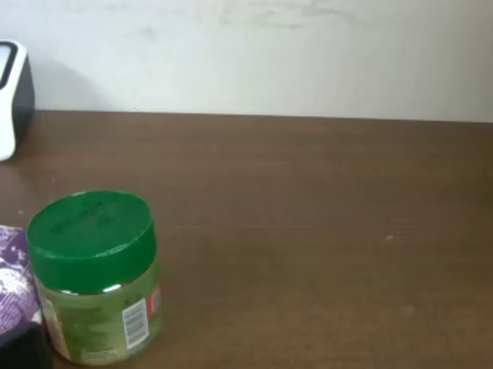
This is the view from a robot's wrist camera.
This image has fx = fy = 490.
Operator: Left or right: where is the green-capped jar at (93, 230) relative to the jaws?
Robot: That's left.
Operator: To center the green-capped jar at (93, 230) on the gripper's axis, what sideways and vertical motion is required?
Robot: Go 10.9cm left and 6.9cm down.
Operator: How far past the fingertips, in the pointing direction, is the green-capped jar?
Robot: Around 15.5cm to go.
